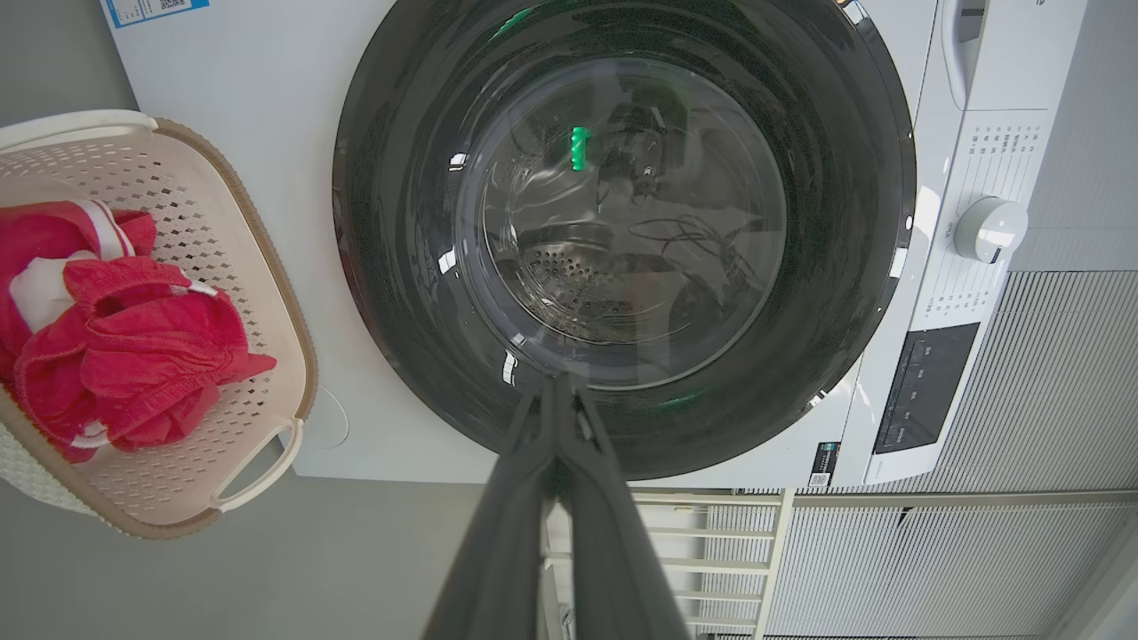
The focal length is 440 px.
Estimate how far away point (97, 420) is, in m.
0.28
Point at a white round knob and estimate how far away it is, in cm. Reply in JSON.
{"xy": [989, 229], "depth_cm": 32.7}
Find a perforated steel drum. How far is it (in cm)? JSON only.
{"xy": [577, 276], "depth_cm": 41.9}
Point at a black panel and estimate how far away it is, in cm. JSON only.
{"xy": [925, 386], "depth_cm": 39.7}
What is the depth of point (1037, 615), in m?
0.71
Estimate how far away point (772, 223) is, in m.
0.36
